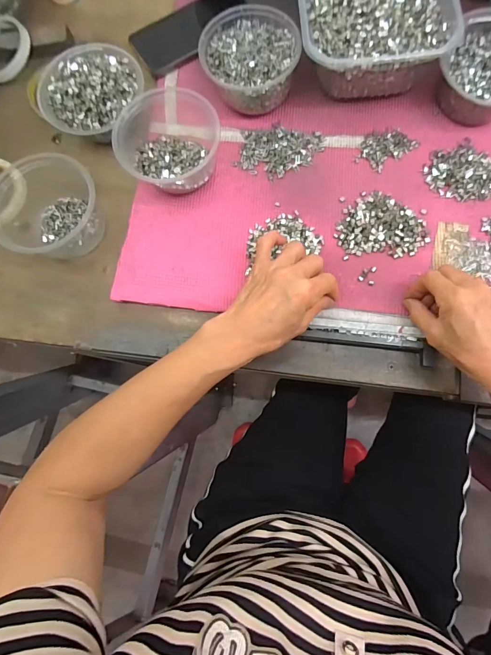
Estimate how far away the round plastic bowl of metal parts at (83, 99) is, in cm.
42.4
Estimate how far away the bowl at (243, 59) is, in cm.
42.1
